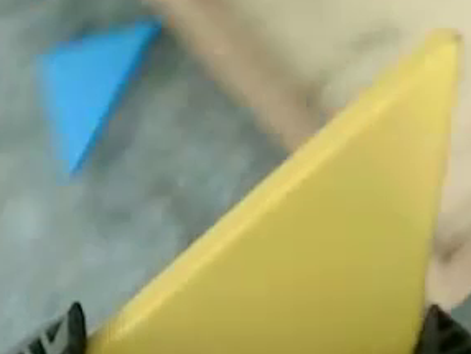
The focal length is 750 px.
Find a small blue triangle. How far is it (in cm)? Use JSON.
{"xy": [86, 73], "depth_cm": 18.8}
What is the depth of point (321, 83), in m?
0.181
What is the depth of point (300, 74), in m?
0.181
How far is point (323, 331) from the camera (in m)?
0.106
